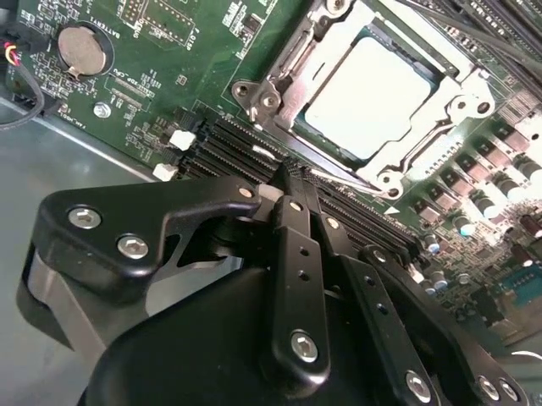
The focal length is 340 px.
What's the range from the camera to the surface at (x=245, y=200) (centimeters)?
10.6 cm
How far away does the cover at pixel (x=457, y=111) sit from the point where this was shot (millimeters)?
146 mm
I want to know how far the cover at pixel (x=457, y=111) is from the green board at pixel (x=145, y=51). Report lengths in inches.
5.5 in
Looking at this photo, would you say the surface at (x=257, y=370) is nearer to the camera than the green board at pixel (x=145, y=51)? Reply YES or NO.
YES
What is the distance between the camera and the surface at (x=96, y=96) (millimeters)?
158 mm
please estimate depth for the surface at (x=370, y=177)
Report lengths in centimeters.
16.7 cm
